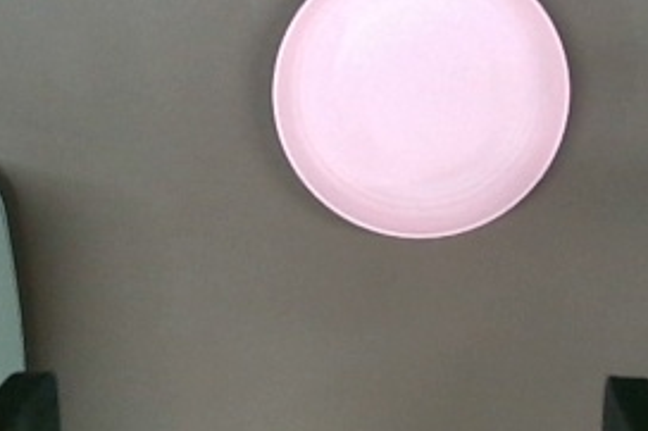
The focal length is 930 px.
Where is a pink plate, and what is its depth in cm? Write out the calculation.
Position in the image: (422, 91)
Edge pixels: (272, 92), (570, 92)
Apparent size = 570 − 272 = 298 px
Actual size ≈ 20.0 cm
Distance = focal length × actual size ÷ apparent size = 930 × 20.0 ÷ 298 = 62.4 cm
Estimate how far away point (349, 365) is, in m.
0.67
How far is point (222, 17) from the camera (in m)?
0.64
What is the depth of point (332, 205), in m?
0.64
